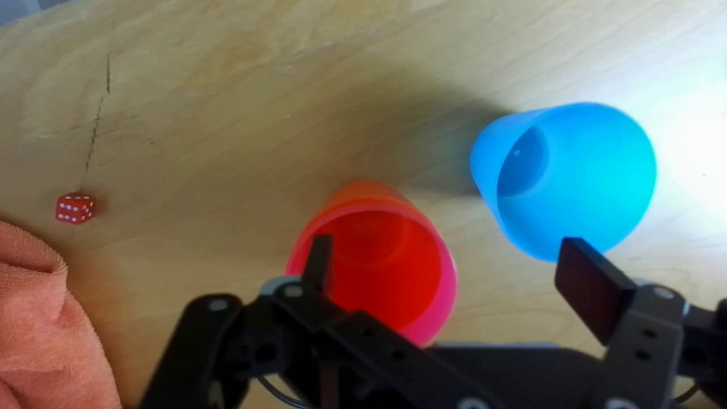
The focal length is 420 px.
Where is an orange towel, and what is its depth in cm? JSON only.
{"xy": [57, 376], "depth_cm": 27.6}
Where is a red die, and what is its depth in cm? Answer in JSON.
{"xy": [74, 205], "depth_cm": 26.2}
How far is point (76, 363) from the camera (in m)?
0.28
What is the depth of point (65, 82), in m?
0.26
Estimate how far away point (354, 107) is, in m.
0.26
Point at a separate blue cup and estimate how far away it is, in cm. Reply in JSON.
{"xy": [564, 159], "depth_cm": 26.3}
